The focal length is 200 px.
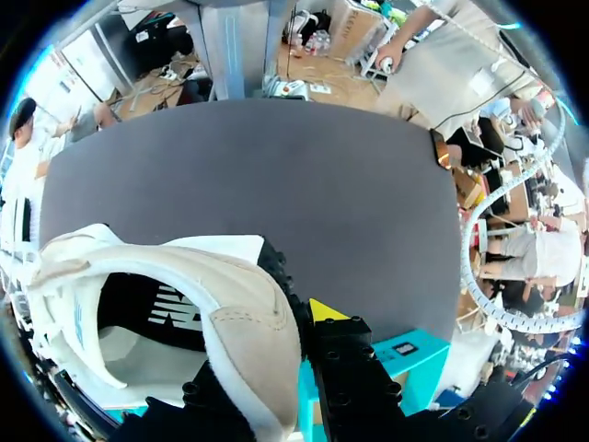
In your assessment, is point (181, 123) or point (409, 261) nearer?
point (181, 123)

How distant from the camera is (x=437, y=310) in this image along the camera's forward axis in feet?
1.455

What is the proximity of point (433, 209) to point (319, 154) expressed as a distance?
0.382 metres

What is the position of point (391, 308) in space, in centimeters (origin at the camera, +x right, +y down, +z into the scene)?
(25.1, 21.0, 41.9)

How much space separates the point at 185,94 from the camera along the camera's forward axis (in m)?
0.881

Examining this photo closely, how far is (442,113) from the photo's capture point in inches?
18.51

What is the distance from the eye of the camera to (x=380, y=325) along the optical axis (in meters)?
0.409

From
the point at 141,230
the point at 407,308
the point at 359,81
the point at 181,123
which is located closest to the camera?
the point at 141,230

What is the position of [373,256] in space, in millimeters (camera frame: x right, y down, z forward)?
(187, 72, 424)

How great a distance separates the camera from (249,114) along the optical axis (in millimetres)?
416

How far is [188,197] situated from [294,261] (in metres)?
0.266

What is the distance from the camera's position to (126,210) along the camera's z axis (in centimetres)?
34.5

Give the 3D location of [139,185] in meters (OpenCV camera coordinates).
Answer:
(-0.371, -0.097, 0.356)

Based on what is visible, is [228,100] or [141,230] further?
[228,100]

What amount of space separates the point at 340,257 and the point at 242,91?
30.10 inches

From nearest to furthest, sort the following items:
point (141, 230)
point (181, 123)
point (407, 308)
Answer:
point (141, 230) → point (181, 123) → point (407, 308)

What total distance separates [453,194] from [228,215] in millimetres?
703

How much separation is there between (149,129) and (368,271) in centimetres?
67.0

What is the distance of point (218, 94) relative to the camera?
0.728 meters

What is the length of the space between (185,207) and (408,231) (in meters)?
0.540

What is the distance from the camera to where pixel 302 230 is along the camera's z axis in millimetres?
404

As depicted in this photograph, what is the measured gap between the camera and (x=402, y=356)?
1.022 ft
